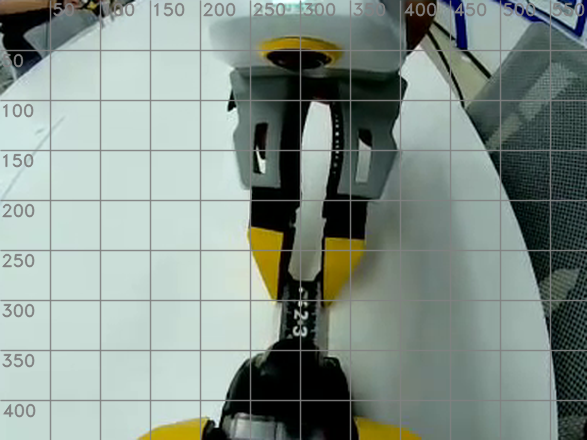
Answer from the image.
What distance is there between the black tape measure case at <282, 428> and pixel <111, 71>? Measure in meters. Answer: approx. 0.657 m
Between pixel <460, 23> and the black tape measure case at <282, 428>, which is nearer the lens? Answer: the black tape measure case at <282, 428>
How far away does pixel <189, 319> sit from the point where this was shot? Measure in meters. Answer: approx. 0.191 m
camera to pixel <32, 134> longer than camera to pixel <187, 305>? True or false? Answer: true
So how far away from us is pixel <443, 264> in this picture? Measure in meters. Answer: approx. 0.213 m
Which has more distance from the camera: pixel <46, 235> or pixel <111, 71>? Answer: pixel <111, 71>
